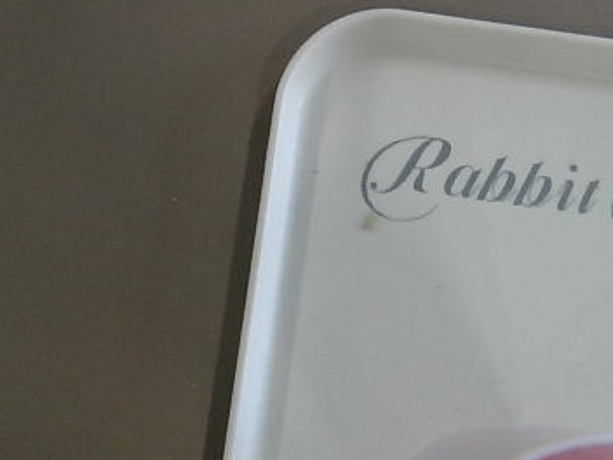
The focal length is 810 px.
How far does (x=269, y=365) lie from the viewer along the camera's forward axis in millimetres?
242

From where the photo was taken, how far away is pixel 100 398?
24.2 cm

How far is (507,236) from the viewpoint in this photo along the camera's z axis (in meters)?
0.248

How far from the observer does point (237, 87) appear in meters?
0.252

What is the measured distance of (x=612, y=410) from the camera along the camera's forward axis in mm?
243

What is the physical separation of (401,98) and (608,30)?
72 mm

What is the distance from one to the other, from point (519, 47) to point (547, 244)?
62 millimetres

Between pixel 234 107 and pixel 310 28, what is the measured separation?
3.5cm

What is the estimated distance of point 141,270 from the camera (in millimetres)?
246

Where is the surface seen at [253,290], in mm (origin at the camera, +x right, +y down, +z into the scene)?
(-15, 17, 237)

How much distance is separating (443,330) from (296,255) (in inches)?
1.95

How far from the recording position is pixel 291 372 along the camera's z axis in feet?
0.796

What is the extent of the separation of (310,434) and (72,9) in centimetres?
15.0

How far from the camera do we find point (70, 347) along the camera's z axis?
243 mm

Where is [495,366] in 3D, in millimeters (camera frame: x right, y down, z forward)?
(57, 41, 244)

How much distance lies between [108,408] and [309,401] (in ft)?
0.191

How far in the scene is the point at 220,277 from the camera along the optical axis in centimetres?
24.6

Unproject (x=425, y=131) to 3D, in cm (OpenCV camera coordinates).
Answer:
(3.7, -3.1, 25.1)
